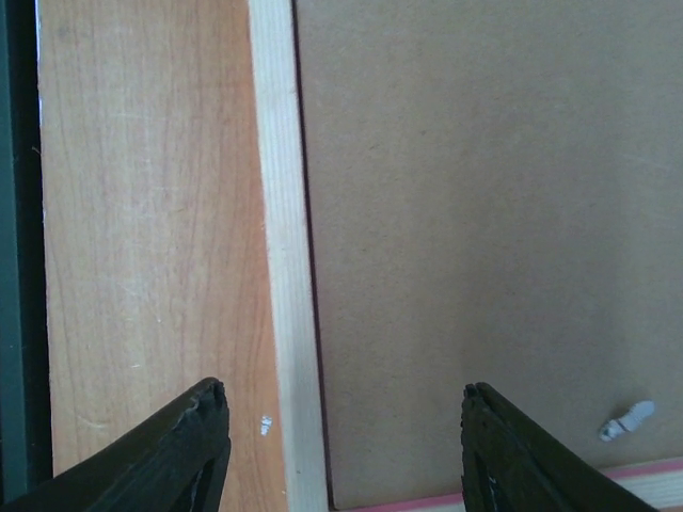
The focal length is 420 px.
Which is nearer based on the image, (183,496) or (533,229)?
(183,496)

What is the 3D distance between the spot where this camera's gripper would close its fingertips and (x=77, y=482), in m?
0.055

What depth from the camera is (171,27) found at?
151 millimetres

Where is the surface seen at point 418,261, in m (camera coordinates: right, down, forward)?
(0.029, 0.003, 0.155)

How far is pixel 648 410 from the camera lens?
16.7 cm

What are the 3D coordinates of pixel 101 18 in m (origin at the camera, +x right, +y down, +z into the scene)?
(-0.086, -0.085, 0.148)

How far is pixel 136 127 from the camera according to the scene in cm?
15.1

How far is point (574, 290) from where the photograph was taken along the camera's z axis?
6.34 inches

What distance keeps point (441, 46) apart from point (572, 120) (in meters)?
0.058

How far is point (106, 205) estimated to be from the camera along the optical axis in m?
0.151

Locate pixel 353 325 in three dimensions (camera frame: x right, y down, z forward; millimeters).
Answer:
(5, 26, 154)

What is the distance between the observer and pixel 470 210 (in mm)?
155

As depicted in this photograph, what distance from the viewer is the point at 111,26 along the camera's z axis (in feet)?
0.488

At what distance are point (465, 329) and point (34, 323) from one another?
0.159m

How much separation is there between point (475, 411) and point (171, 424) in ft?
0.188

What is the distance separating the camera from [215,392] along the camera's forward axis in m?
0.089

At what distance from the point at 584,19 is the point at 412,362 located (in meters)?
0.145

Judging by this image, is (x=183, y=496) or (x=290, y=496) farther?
(x=290, y=496)

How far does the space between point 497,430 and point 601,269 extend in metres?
0.120

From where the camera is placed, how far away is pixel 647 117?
16.1 centimetres

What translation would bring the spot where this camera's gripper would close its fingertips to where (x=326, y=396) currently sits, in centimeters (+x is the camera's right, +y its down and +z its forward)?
(-0.7, 2.0, 5.9)

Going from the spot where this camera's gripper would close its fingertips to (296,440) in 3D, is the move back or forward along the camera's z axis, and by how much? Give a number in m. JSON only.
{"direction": "forward", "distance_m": 0.053}

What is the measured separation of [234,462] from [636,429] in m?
0.161

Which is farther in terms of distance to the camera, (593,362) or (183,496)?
(593,362)

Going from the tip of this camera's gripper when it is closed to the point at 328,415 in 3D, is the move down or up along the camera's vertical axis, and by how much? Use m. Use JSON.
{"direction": "down", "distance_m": 0.027}
